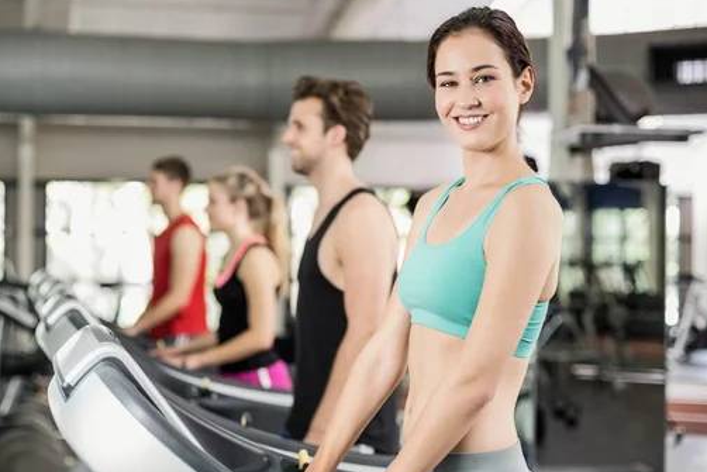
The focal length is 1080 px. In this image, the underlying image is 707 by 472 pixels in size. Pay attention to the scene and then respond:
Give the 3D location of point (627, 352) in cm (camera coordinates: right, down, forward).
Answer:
(116, 49, 459)

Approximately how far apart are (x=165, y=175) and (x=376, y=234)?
2.18m

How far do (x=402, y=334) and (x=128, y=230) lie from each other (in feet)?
28.2

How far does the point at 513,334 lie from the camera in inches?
44.7

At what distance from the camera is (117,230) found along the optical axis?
963 centimetres

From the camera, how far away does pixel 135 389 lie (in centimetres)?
103

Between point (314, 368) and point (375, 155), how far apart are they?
8041 mm

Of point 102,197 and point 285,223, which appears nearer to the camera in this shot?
point 285,223

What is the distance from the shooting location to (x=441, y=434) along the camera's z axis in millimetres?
1138

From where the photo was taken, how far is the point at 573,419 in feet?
15.0

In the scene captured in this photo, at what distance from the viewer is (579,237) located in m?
4.55

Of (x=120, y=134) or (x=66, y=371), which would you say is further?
(x=120, y=134)

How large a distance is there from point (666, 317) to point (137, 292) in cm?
590

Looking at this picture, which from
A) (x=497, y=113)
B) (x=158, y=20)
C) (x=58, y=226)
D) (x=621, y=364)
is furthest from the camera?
(x=58, y=226)

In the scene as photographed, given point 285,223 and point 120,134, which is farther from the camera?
point 120,134

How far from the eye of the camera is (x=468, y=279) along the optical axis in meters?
1.16

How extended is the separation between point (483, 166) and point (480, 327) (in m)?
0.21

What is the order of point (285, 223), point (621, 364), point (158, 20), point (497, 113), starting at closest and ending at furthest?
point (497, 113), point (285, 223), point (621, 364), point (158, 20)

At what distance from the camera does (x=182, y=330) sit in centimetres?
387

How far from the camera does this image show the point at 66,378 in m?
1.04

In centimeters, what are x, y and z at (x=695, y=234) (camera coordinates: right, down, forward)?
(365, -1, 1163)

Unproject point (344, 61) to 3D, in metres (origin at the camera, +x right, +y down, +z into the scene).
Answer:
(-0.05, -1.00, 6.21)

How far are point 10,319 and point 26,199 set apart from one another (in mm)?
4329
